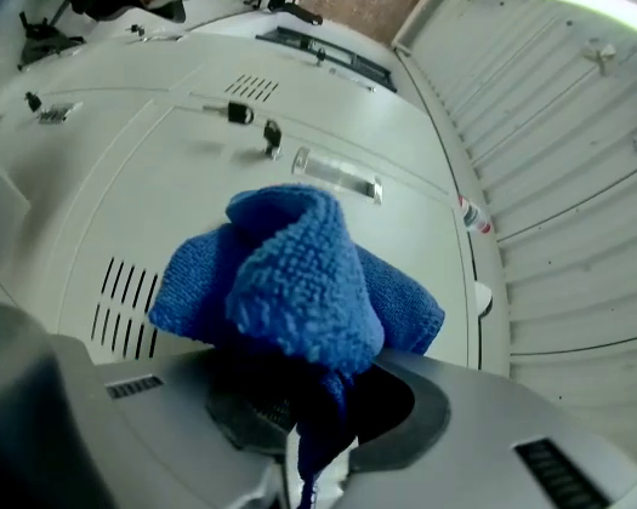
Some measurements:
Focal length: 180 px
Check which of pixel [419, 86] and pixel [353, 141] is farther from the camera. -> pixel [419, 86]
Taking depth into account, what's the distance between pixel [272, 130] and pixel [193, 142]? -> 84 mm
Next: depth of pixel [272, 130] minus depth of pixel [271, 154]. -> -24 mm
